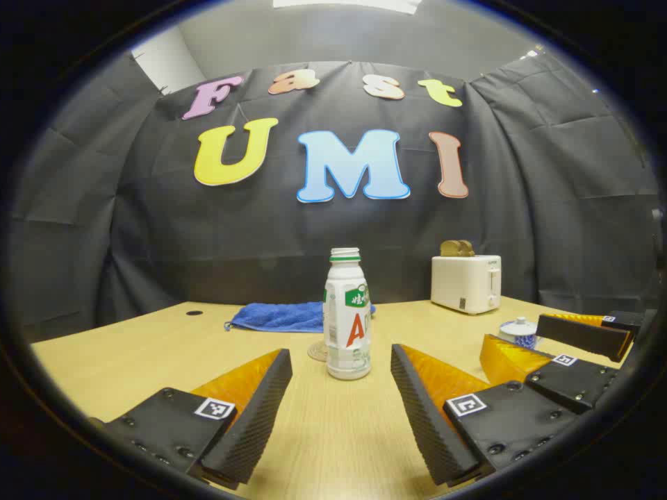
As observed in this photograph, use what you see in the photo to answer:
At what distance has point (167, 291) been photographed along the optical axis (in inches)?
27.04

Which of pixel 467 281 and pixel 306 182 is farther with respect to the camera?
pixel 306 182

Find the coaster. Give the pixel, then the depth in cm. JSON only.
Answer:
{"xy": [317, 351], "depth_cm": 37.0}

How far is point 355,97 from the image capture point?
2.340 ft

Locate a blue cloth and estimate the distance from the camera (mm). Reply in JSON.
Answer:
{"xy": [279, 316], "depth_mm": 517}

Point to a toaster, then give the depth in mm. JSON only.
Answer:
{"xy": [466, 282], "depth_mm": 510}

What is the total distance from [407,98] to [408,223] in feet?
2.17

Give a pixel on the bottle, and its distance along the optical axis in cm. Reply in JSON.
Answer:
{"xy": [347, 316], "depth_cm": 26.2}

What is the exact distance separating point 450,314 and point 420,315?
0.09 metres

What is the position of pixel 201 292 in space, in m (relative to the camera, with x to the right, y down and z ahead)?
(-0.479, 0.172, 0.696)

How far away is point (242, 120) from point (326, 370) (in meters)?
0.95

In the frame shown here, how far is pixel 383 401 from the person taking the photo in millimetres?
212

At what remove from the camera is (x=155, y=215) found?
66.2 cm

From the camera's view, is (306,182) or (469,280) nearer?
(469,280)

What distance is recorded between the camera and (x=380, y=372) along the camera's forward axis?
28.7 centimetres

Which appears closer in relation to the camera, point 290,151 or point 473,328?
point 473,328

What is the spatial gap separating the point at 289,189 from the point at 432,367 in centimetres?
68.9

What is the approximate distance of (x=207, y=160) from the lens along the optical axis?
0.67 meters

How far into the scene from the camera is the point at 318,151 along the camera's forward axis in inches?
27.24

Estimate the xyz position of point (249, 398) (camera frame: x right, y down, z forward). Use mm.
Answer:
(-41, 79, 78)

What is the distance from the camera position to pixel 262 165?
0.69m

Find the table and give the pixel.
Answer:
(119,361)
